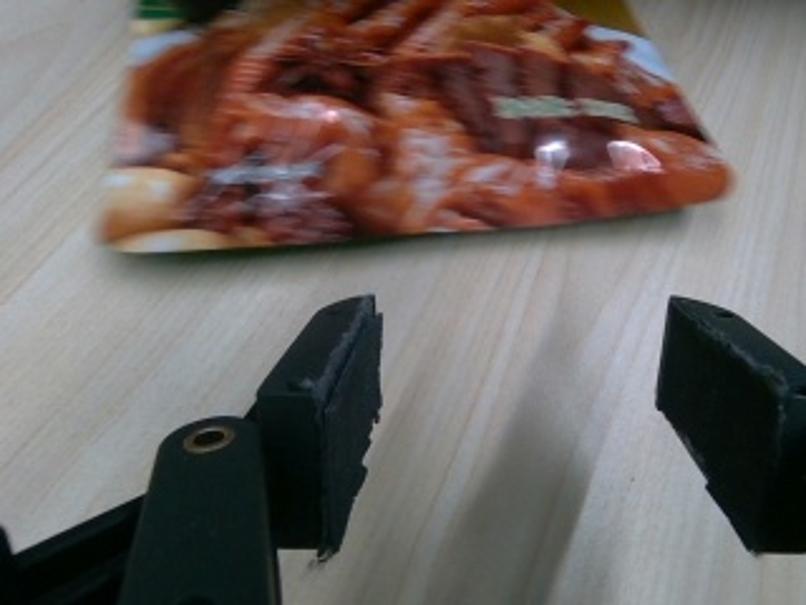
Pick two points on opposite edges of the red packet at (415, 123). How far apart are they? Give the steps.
Actual size ≈ 16.3 cm
Opposite edges: (119, 123), (698, 123)
Size in pixels = 698 − 119 = 579 px
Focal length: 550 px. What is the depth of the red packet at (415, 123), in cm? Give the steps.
Distance = focal length × actual size / size in pixels = 550 × 16.3 / 579 = 15.5 cm
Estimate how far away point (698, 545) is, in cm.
12.1
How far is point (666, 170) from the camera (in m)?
0.15
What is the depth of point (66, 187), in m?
0.14
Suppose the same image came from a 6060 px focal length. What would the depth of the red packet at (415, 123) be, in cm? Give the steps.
Distance = focal length × actual size / size in pixels = 6060 × 16.3 / 579 = 170.6 cm
